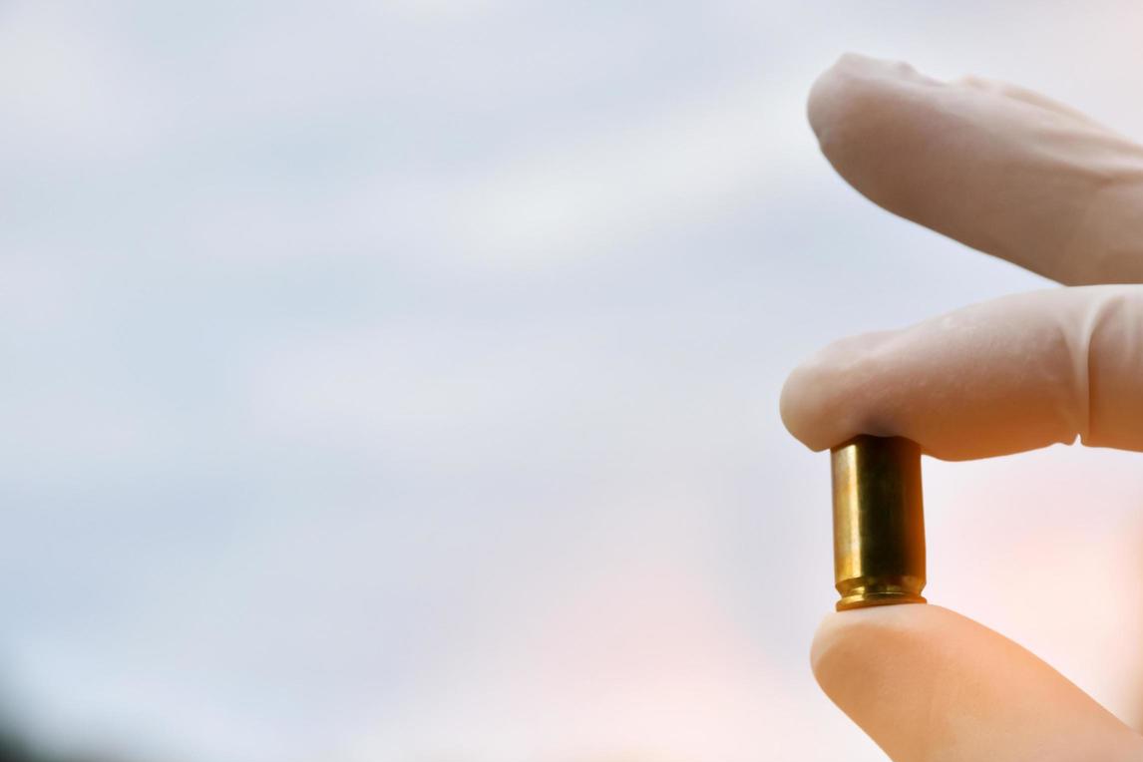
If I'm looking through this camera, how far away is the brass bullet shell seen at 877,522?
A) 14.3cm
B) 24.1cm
A)
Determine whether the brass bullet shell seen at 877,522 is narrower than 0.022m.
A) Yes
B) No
A)
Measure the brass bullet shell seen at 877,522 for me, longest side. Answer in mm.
18mm.
